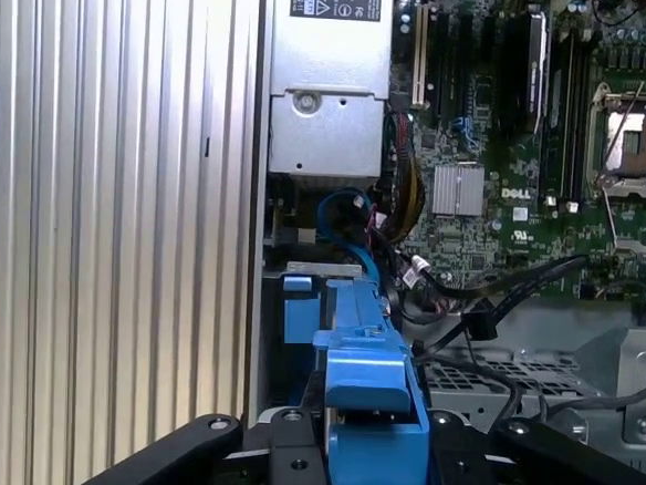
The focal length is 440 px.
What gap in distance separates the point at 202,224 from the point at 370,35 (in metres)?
0.238

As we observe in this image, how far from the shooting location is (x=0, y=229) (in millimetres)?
406

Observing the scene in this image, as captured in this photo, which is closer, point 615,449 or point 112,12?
point 615,449

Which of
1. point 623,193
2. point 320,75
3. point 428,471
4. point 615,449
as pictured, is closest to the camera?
point 428,471

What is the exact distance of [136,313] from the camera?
16.23 inches

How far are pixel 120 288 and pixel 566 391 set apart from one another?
39.0 centimetres

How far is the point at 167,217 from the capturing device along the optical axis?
0.408 m

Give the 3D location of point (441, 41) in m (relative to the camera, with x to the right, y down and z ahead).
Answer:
(0.103, -0.174, 0.380)

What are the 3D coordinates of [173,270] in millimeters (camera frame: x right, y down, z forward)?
(-141, 27, 409)

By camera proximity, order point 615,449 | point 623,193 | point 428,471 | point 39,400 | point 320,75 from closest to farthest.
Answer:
point 428,471 < point 320,75 < point 615,449 < point 623,193 < point 39,400

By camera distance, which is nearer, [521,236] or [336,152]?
[336,152]

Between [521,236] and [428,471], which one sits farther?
[521,236]

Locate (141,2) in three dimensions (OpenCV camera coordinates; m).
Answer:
(-0.168, -0.221, 0.402)

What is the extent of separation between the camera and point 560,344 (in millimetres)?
408

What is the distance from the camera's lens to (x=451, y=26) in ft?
1.249

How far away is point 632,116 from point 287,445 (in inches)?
17.03

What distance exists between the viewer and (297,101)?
244 millimetres

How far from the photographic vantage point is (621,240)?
36.1 cm

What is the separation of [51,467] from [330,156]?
0.411 meters

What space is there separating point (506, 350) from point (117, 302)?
369 millimetres

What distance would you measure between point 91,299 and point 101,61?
0.729ft

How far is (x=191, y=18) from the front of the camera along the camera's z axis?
15.92 inches

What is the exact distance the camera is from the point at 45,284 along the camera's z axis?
0.407 metres
